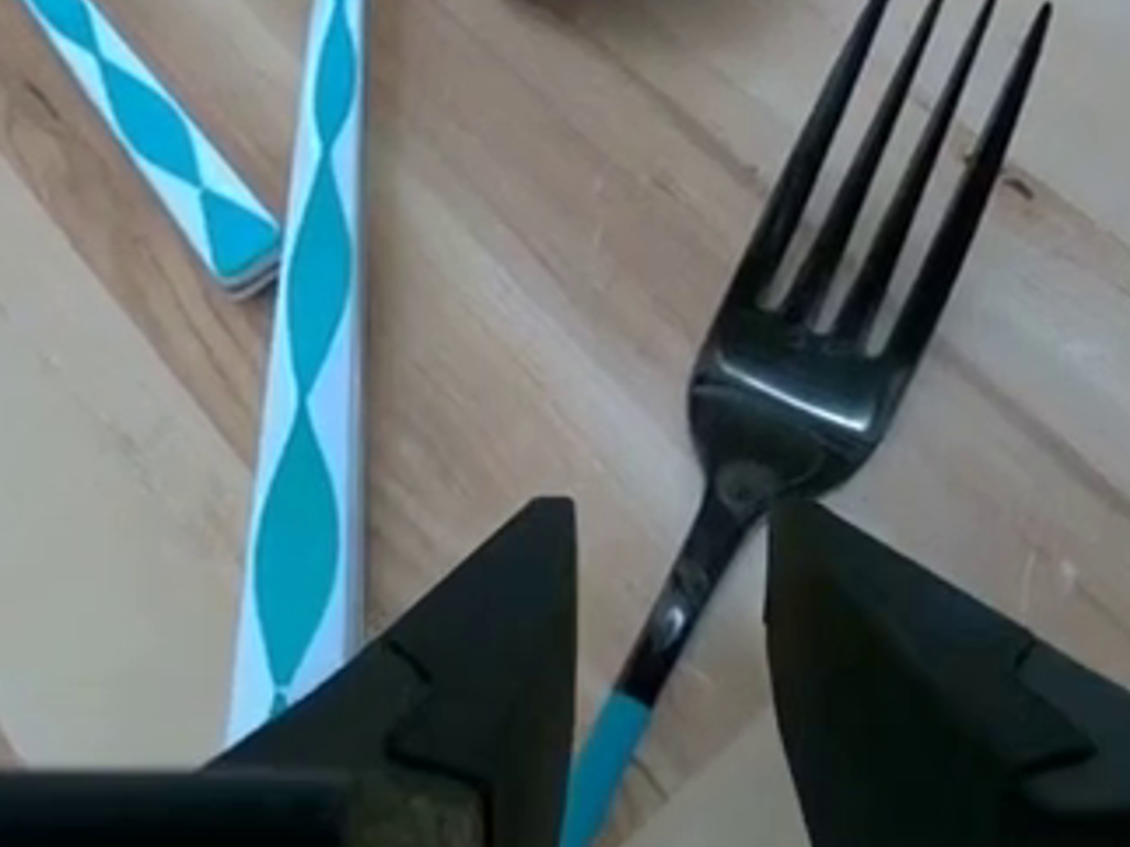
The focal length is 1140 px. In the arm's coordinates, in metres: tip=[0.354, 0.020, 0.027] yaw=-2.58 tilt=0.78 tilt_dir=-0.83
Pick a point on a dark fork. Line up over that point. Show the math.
Dark fork: pixel (792, 390)
Spot straight below the gripper: (700, 596)
Offset right in the image ~ 0.013 m
Offset up in the image ~ 0.024 m
Image right, in the arm's axes = (cos(yaw), sin(yaw)) = (cos(-2.58), sin(-2.58)) = (-0.846, -0.533)
Image up, in the arm's axes = (-sin(yaw), cos(yaw)) = (0.533, -0.846)
Move = offset right * image right + offset up * image up = 0.013 * (-0.846, -0.533) + 0.024 * (0.533, -0.846) = (0.002, -0.027) m
Goal = tip + move = (0.354, 0.020) + (0.002, -0.027) = (0.356, -0.007) m
Length of the move = sqrt(0.002**2 + (-0.027)**2) = 0.027 m
Lined up before moving (within 0.02 m)? 0.027 >= 0.02, so no
